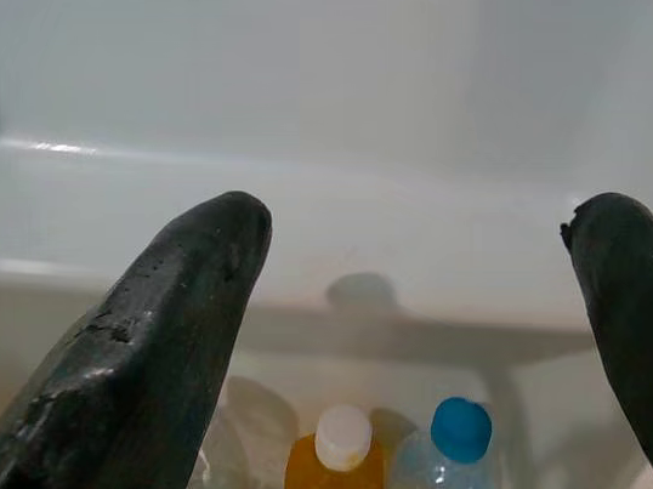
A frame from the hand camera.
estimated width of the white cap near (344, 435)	30 mm.
